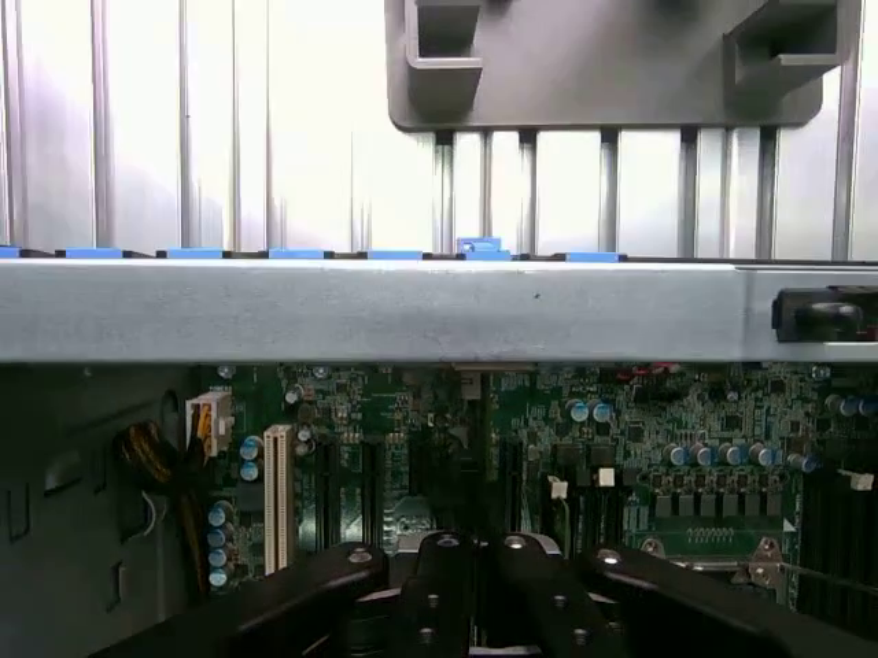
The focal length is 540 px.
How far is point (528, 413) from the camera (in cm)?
24.6
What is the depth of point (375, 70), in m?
0.257
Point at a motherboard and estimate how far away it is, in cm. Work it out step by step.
Pixel: (681, 462)
Opposite edges: (211, 484), (805, 484)
Span in the image = 805 - 211 = 594 px
Physical span ≈ 27.5 cm
Depth = focal length · physical span / span in the image = 540 · 27.5 / 594 = 25.0 cm
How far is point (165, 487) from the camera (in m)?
0.177
